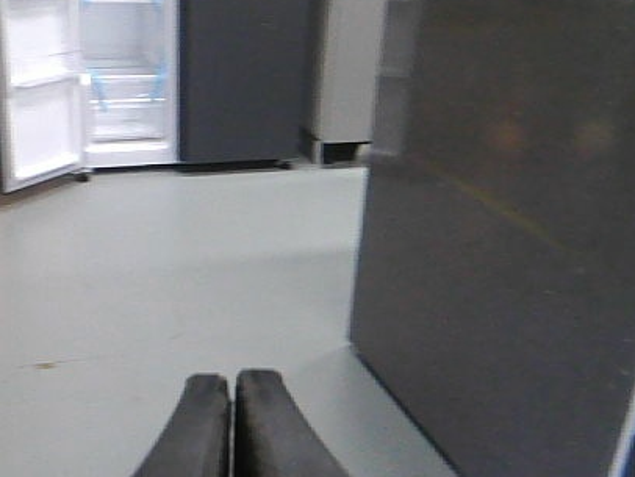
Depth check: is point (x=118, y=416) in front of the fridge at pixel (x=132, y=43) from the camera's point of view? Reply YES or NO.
YES
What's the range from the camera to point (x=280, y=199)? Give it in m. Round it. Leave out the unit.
2.8
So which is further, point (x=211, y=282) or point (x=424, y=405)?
point (x=211, y=282)
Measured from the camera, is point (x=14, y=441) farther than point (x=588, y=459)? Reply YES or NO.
YES
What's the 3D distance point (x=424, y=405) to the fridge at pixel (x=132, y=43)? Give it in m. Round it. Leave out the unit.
2.2
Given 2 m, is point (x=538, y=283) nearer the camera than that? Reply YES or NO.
YES
